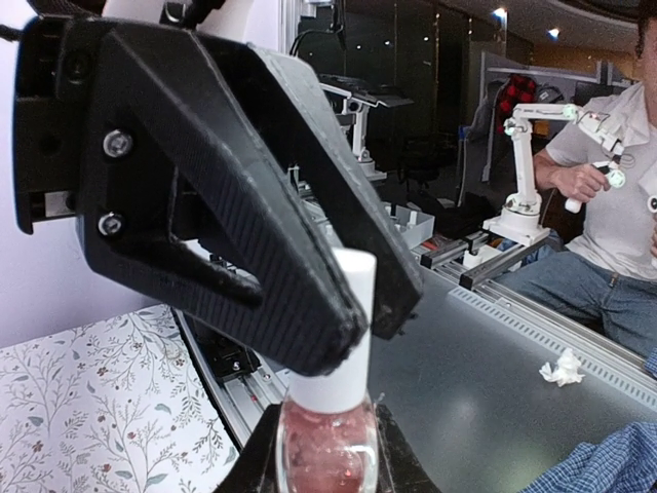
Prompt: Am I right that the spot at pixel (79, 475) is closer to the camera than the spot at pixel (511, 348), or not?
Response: yes

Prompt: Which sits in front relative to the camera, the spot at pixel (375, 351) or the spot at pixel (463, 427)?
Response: the spot at pixel (463, 427)

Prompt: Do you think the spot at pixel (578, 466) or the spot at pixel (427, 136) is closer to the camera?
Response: the spot at pixel (578, 466)

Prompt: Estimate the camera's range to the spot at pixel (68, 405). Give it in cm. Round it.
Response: approx. 36 cm

